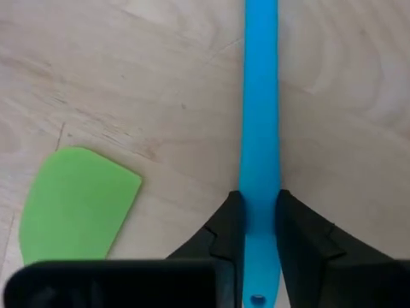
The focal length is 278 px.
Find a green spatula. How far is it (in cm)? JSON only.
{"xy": [79, 201], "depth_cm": 10.5}
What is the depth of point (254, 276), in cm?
9.7
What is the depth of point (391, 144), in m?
0.101
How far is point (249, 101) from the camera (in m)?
0.093
